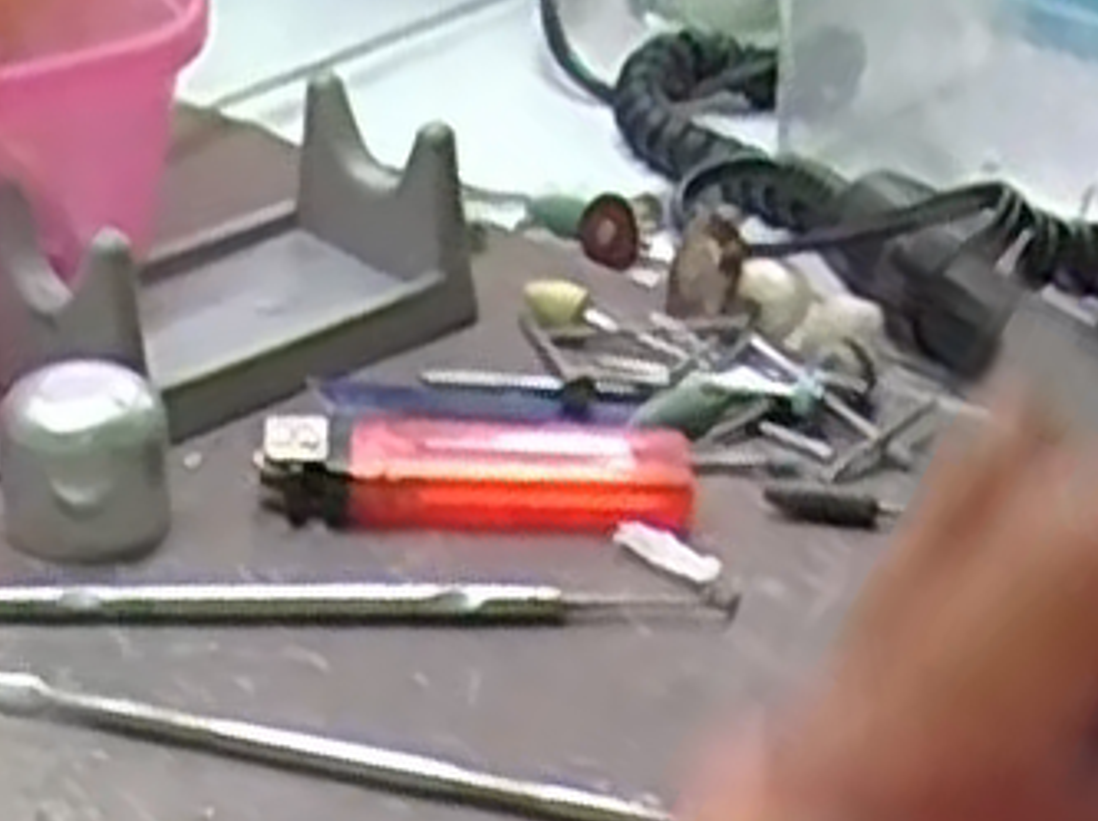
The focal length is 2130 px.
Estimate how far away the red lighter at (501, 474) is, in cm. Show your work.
Edges: (255, 468), (698, 485)
Actual size ≈ 8.2 cm
Apparent size = sqrt((698 - 255)^2 + (485 - 468)^2) = 443 px
Depth = focal length * actual size / apparent size = 2130 * 8.2 / 443 = 39.4 cm
